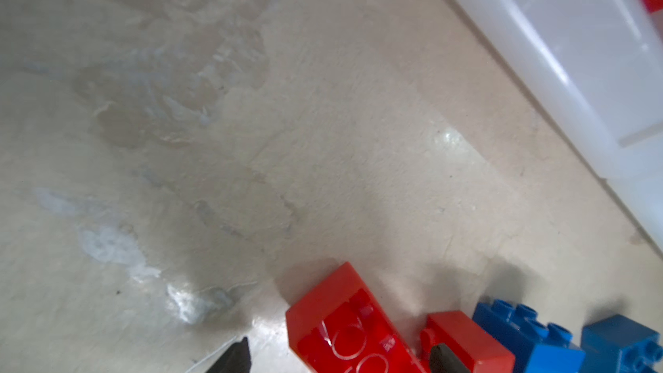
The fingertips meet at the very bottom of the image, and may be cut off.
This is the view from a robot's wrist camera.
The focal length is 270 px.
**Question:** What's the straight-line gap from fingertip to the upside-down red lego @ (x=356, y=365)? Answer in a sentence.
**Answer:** The straight-line distance between the gripper tips and the upside-down red lego @ (x=356, y=365) is 0.008m.

